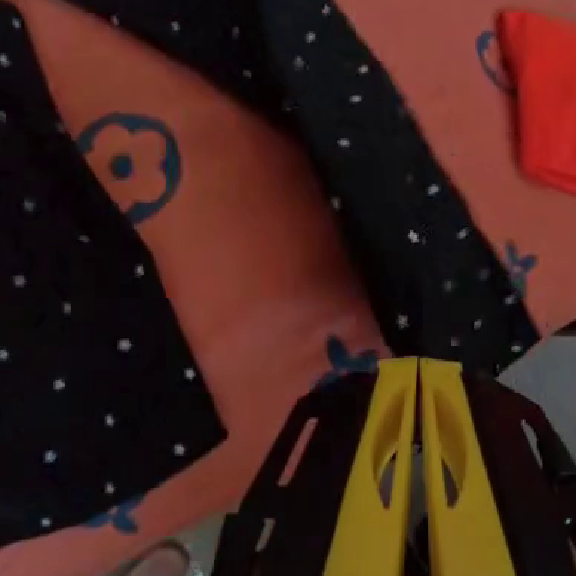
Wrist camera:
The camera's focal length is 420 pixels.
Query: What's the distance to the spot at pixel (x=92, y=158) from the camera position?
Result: It's about 0.257 m away.
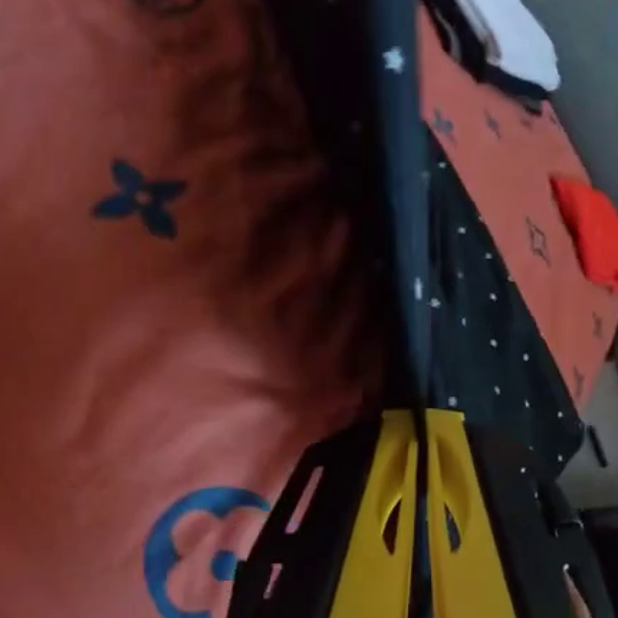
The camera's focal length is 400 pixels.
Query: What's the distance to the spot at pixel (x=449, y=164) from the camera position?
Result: It's about 0.385 m away.
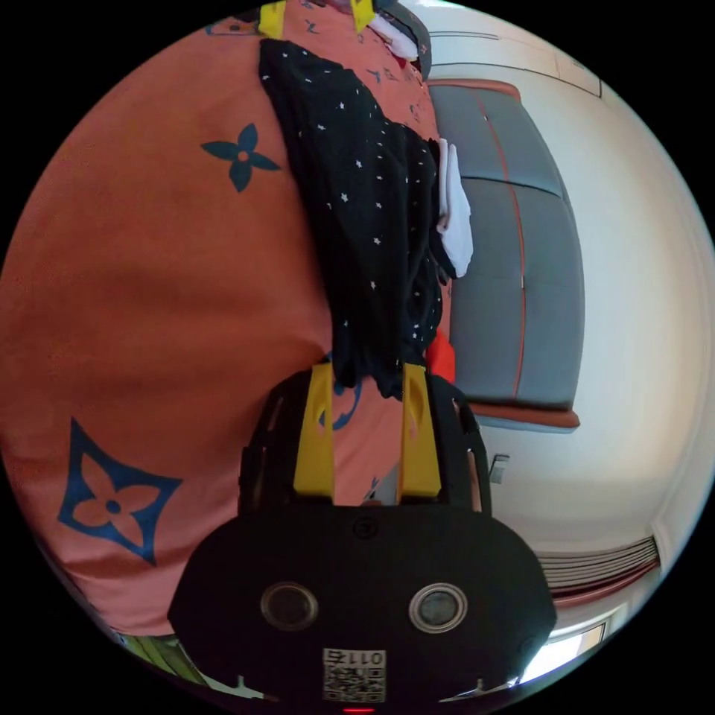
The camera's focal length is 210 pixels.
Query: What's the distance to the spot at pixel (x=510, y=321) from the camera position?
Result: It's about 0.702 m away.
